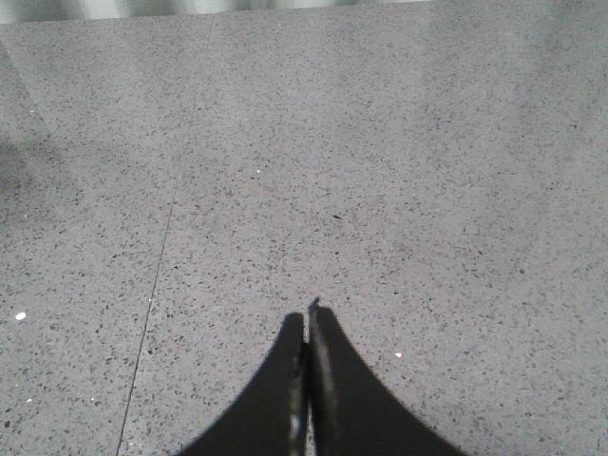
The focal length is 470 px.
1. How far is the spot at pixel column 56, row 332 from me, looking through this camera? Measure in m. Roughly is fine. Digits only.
0.28
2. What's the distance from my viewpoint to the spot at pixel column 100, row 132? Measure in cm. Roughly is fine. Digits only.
42
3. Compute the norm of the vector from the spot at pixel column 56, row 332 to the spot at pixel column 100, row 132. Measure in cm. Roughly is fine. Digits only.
20
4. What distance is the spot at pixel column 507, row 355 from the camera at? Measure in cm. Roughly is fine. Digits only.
26
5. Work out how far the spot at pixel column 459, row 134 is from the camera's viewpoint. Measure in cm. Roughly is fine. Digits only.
40
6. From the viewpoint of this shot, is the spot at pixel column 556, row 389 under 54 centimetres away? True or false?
True
